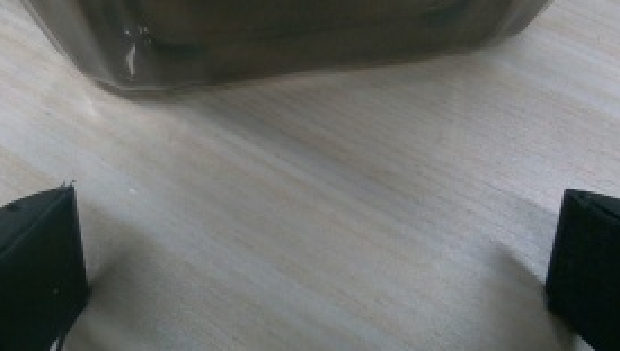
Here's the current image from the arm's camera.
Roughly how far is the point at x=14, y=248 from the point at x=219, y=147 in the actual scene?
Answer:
I'd say 5.7cm.
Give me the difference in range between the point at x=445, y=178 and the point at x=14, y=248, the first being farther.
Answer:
5.2cm behind.
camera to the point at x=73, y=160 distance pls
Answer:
About 11.0cm.
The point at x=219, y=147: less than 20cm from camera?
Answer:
yes
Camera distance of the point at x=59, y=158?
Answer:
It's 10.9cm away.
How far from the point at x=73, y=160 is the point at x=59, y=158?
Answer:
Straight line: 0.3cm.
